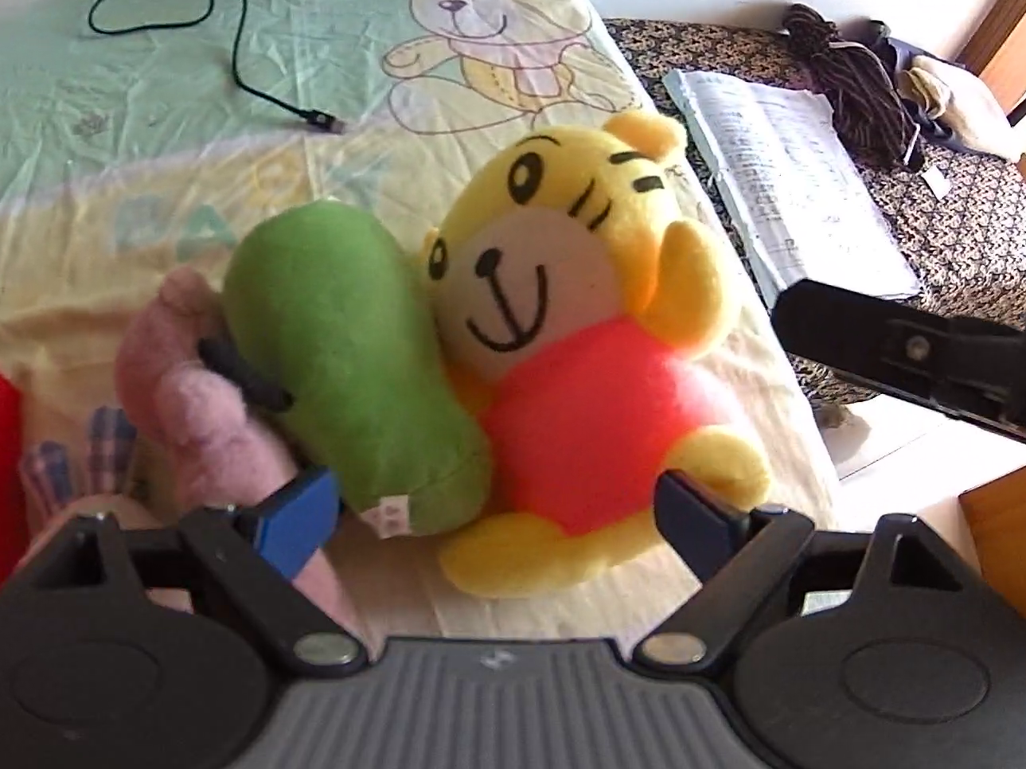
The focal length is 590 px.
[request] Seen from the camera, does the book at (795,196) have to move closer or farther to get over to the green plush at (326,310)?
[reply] closer
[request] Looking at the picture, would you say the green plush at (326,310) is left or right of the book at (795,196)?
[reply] left
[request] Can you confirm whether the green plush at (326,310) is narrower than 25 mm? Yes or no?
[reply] no
